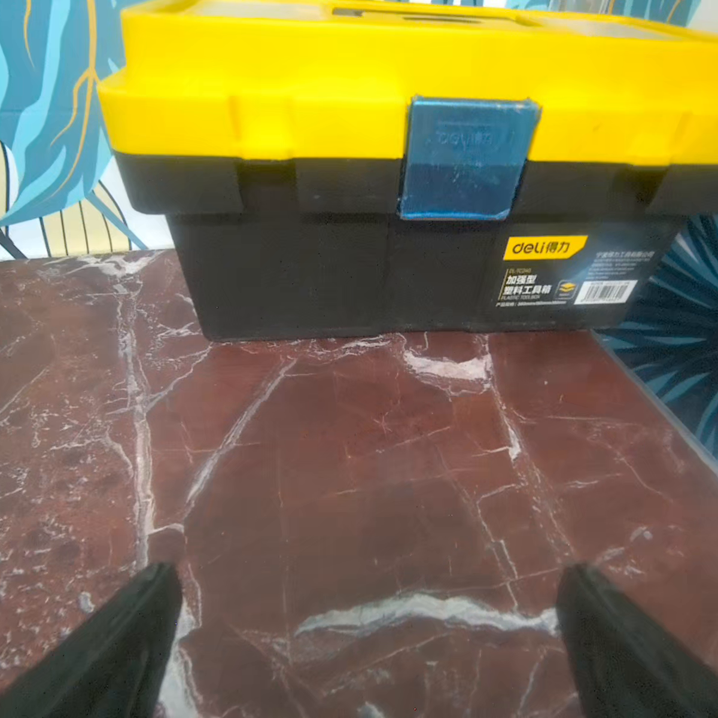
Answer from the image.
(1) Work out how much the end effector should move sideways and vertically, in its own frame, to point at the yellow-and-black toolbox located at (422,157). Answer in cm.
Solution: right: 2.7, up: 7.9
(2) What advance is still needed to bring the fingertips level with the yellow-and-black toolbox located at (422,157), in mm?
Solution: 166
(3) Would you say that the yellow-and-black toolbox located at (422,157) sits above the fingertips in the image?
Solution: yes
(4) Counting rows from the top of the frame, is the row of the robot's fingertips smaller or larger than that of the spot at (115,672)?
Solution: smaller
